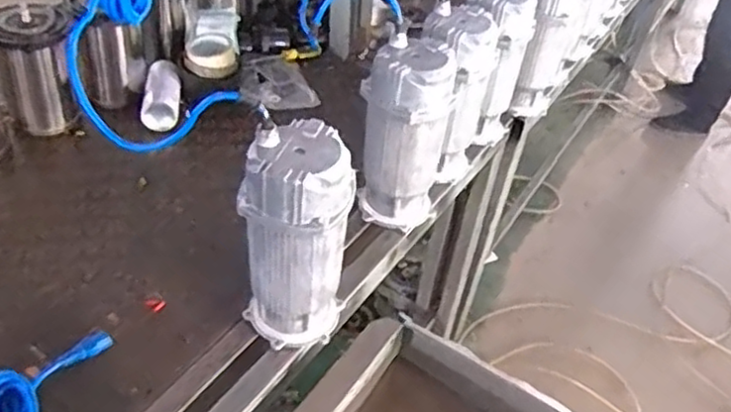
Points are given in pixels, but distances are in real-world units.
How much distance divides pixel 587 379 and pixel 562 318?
8.97 inches

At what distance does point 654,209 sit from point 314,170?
2.266 metres

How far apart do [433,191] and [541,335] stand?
1.081 metres

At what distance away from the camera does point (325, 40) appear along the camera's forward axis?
1.543 meters

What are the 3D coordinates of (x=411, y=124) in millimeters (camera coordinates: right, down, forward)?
(68, -120, 969)

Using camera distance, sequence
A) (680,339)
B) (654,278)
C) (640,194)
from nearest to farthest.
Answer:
(680,339)
(654,278)
(640,194)

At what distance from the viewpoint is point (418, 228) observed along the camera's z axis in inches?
45.31

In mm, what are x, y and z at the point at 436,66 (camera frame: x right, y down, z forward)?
(102, -201, 947)

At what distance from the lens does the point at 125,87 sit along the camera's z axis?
1.325 metres

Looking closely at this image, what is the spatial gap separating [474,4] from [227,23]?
1.940ft

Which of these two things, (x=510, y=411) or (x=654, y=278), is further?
(x=654, y=278)

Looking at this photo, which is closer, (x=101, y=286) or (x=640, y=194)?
(x=101, y=286)

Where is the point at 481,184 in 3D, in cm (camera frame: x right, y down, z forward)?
(27.3, -5.0, 154.0)

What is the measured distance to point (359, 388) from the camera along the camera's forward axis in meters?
0.918

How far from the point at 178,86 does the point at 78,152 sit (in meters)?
0.222

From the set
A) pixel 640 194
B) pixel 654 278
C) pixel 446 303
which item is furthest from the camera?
pixel 640 194

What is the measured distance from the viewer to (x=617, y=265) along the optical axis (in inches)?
95.56

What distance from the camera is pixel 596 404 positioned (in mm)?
1870

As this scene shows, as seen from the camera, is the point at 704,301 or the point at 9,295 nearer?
the point at 9,295

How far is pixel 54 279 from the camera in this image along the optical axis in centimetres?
99.9

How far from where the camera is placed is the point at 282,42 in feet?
4.879

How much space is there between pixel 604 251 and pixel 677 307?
352mm

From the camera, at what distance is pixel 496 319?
210.8 centimetres
